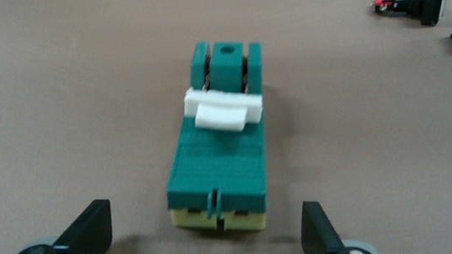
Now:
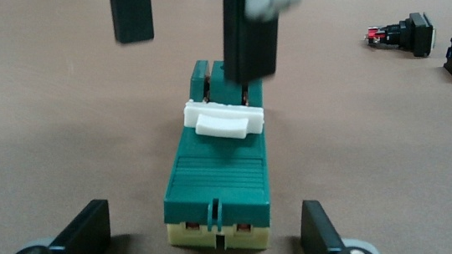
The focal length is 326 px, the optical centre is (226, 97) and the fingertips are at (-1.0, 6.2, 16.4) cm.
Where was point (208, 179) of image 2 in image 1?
[207, 169]
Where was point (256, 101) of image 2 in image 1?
[255, 86]
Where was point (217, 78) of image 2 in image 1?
[217, 61]
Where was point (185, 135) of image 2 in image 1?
[186, 124]
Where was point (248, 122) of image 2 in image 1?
[246, 112]
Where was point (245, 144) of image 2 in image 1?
[244, 132]
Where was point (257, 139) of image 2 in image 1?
[255, 126]
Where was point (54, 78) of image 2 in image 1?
[57, 53]
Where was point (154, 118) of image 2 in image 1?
[157, 97]
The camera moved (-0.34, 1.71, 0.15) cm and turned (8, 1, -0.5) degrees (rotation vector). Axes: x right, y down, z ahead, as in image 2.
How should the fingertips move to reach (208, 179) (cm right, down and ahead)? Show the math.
Match in image 1: (207, 169)
Lens distortion: small
With the camera's turn undone = (207, 169) rotated by (-8, -1, 0.5) degrees = (199, 219)
Shift in y = 219 − 179 = 40 px
Pixels from centre = 219 − 97 = 122 px
Depth = (focal length × move down − pixels from centre × move ahead) ÷ shift = (326 × 1.71 − 122 × 0.15) ÷ 40 = (557.46 − 18.3) ÷ 40 = 539.16 ÷ 40 = 13.5 cm
Right of the camera = (x − centre x) × depth ÷ focal length = (208 − 226) × 13.5 ÷ 326 = -0.7 cm
Down from the camera = (y − centre y) × depth ÷ focal length = (179 − 97) × 13.5 ÷ 326 = 3.4 cm
From the fingertips = (right, down, depth) − fingertips = (-0.7, 3.4, 13.5) − (-1.0, 6.2, 16.4) = (0.3, -2.8, -2.9) cm
Is that point where the fingertips would close? no
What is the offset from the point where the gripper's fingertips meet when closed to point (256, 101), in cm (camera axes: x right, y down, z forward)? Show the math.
Match in image 1: (255, 86)
Lens distortion: small
With the camera's turn undone = (255, 86) rotated by (-8, -1, 0.5) degrees = (249, 132)
Shift in y = 132 − 101 = 31 px
Pixels from centre = 132 − 97 = 35 px
Depth = (focal length × move down − pixels from centre × move ahead) ÷ shift = (326 × 1.71 − 35 × 0.15) ÷ 31 = (557.46 − 5.25) ÷ 31 = 552.21 ÷ 31 = 17.8 cm
Right of the camera = (x − centre x) × depth ÷ focal length = (256 − 226) × 17.8 ÷ 326 = 1.6 cm
Down from the camera = (y − centre y) × depth ÷ focal length = (101 − 97) × 17.8 ÷ 326 = 0.2 cm
From the fingertips = (right, down, depth) − fingertips = (1.6, 0.2, 17.8) − (-1.0, 6.2, 16.4) = (2.6, -6.0, 1.4) cm
Is that point where the fingertips would close? no
